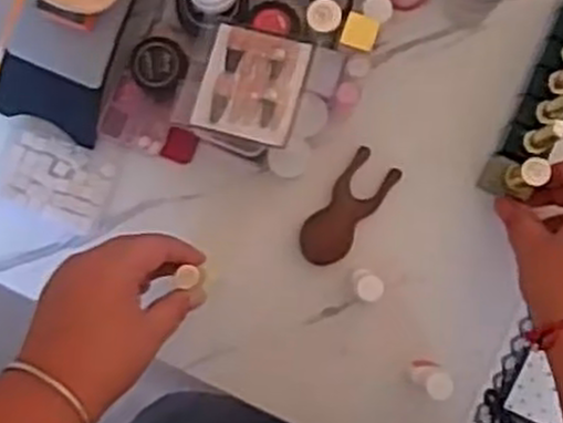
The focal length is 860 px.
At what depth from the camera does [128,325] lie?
514mm

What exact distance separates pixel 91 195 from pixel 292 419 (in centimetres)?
22.4

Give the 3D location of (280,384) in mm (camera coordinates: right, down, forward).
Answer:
(-1, 129, 641)

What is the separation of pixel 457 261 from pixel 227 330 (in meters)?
0.176

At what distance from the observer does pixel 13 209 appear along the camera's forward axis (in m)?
0.639

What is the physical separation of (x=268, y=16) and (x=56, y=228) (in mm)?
224

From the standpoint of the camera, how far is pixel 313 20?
1.873 feet

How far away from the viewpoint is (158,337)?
0.528 meters

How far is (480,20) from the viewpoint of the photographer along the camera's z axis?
64.1cm

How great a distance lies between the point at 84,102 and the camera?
0.618 m

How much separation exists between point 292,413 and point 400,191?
183mm

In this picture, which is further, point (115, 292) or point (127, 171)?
point (127, 171)

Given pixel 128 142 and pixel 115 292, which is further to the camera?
pixel 128 142

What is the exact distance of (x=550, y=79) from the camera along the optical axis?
23.42 inches

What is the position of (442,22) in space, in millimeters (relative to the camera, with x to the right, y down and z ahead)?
(119, -140, 647)

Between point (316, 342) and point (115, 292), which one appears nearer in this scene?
point (115, 292)

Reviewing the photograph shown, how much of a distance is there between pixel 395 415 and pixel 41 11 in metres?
0.380

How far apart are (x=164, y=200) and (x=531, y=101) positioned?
27.1 centimetres

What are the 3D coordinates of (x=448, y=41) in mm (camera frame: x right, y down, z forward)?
(123, -126, 648)

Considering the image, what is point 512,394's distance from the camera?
63.4 centimetres

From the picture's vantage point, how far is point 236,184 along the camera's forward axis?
2.111 ft
